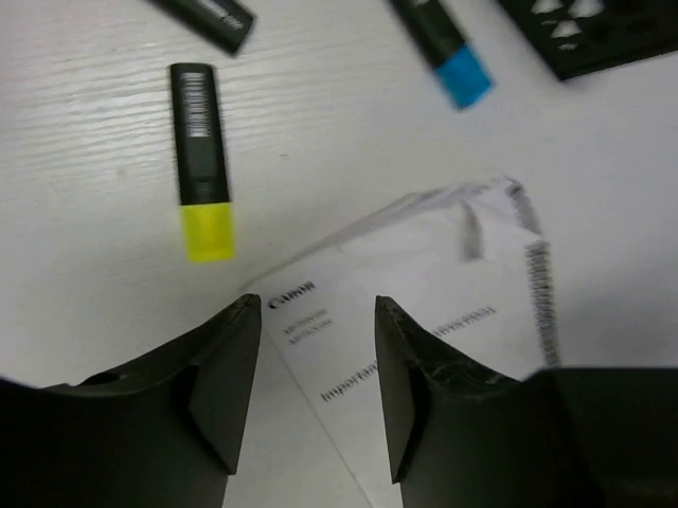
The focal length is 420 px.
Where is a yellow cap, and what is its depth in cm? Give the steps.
Position in the image: (208, 232)
Opposite edges: (205, 204), (210, 260)
Size in pixels = √((210 - 205)² + (260 - 204)²) = 56 px
Actual size ≈ 3.1 cm
Depth = focal length · actual size / size in pixels = 420 · 3.1 / 56 = 23.2 cm
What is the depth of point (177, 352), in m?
0.091
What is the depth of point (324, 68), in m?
0.246
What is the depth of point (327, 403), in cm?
28.3
